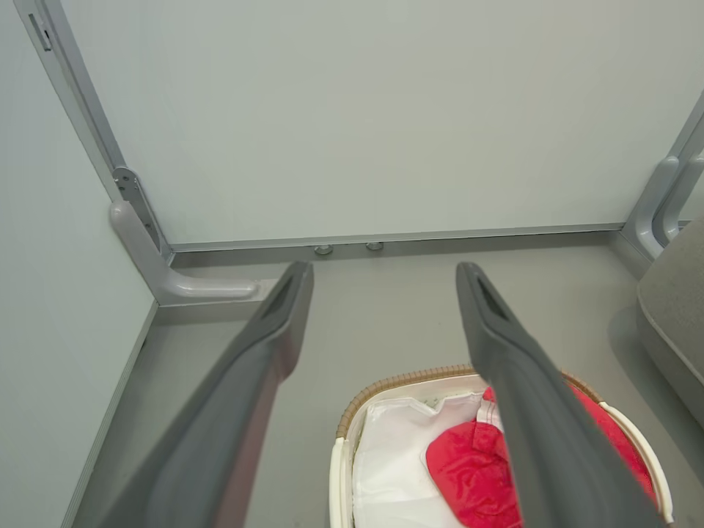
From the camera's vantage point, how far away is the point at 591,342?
591mm

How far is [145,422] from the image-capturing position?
1.700ft

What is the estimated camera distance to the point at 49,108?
365 mm

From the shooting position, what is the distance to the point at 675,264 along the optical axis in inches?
17.79

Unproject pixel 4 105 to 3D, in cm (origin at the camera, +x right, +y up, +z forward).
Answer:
(-30.3, 13.8, 31.2)

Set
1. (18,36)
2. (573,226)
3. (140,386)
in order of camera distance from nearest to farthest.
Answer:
(18,36), (140,386), (573,226)

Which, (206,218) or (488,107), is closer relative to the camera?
(488,107)

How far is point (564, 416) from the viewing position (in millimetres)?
60

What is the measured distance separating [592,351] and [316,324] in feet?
1.538

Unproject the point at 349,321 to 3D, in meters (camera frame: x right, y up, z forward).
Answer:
(-0.001, -0.100, 0.637)

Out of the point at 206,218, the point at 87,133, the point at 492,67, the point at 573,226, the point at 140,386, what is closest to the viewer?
the point at 87,133

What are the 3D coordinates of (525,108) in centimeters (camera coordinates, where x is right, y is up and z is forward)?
(27.5, 24.5, 53.9)

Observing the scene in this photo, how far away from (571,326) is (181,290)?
25.85 inches

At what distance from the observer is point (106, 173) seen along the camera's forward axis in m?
0.457

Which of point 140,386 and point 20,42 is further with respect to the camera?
point 140,386

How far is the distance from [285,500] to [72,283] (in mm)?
348

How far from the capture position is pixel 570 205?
0.675 meters

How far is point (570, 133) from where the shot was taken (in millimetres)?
570

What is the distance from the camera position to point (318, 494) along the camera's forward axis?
0.449 m

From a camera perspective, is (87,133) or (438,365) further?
(438,365)

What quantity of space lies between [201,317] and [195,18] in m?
0.451

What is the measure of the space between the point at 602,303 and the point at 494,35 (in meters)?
0.517

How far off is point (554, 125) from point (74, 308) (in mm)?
708
